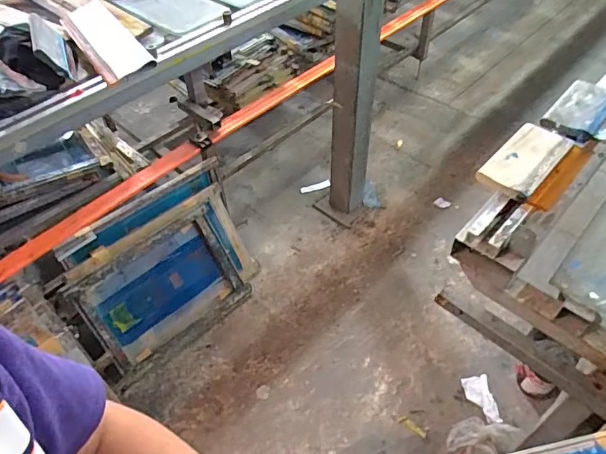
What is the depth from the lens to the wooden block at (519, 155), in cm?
80.7
